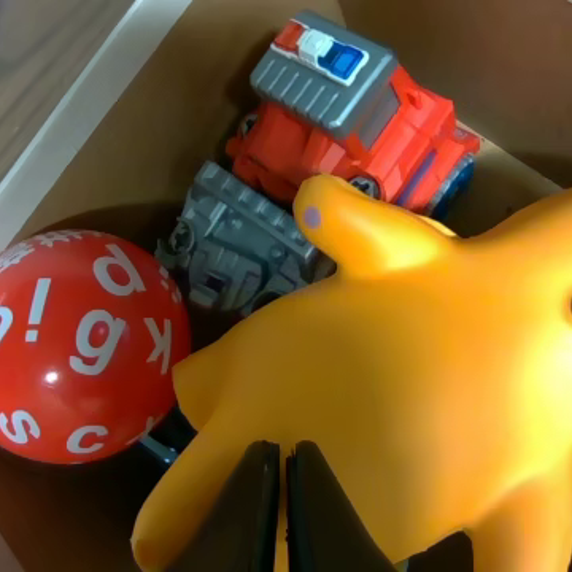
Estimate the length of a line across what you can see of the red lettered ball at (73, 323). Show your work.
Real span ≈ 6.1 cm
Edges: (35, 460), (99, 232)
Apparent span = √((99 − 35)² + (460 − 232)²) = 237 px
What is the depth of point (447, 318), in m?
0.11
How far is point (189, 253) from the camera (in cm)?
16.3
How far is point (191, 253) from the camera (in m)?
0.16
